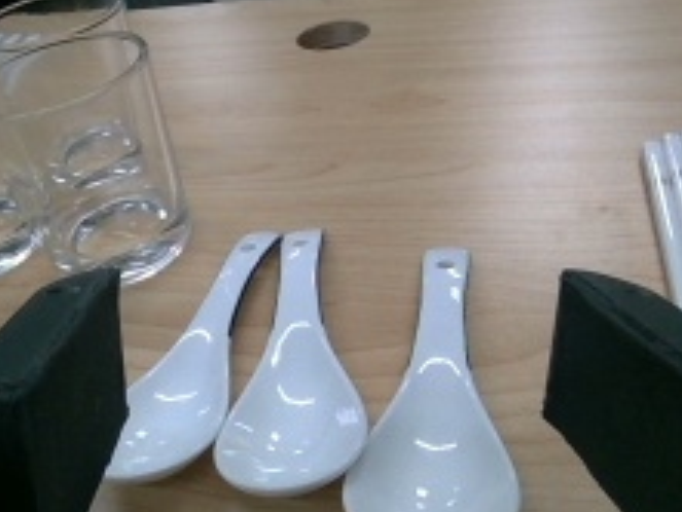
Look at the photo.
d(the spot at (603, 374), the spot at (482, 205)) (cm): 20.7
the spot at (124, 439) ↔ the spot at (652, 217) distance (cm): 21.1
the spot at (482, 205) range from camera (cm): 29.0
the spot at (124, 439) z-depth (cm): 19.3
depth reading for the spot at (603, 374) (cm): 8.9
